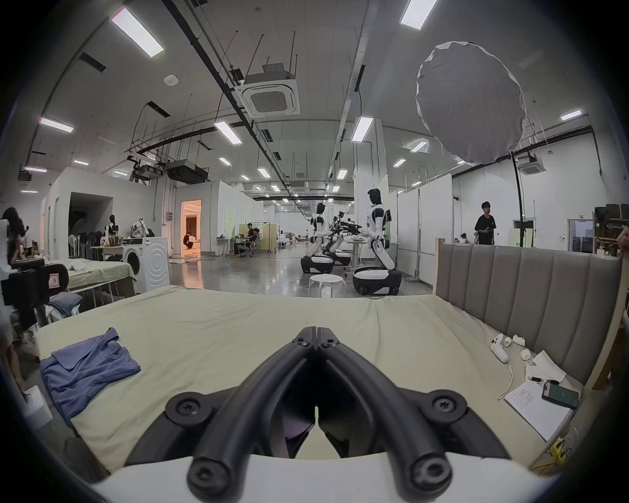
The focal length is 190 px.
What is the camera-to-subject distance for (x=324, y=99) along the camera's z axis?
4.601 meters

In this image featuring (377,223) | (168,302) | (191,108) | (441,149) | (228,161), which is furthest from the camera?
(228,161)

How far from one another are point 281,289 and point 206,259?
4565 mm

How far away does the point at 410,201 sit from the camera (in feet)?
11.298

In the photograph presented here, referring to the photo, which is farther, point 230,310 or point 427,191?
point 427,191

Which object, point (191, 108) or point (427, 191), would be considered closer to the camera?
point (427, 191)

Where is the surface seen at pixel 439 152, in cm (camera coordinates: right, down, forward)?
(582.1, -464.1, 660.8)

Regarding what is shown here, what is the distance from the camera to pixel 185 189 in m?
6.594

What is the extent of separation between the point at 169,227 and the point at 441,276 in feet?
29.194

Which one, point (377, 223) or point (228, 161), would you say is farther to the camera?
point (228, 161)

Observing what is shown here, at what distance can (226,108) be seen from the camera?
4317 mm

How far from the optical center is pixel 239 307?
890mm

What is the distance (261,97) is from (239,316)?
3.437 metres

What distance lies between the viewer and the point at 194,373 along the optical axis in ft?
1.187

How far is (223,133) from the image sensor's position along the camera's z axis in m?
3.682

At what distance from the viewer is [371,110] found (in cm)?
495.5

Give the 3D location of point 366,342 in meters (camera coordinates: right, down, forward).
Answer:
(0.184, 0.320, 0.590)

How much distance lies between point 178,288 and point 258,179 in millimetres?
8169

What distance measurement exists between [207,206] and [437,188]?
25.364 ft

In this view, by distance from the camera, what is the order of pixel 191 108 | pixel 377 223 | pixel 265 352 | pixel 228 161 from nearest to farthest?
pixel 265 352 < pixel 377 223 < pixel 191 108 < pixel 228 161

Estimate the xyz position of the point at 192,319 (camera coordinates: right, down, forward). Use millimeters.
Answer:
(-539, 301, 678)

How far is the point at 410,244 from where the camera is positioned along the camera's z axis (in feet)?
11.491

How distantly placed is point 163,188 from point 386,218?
8.265 m
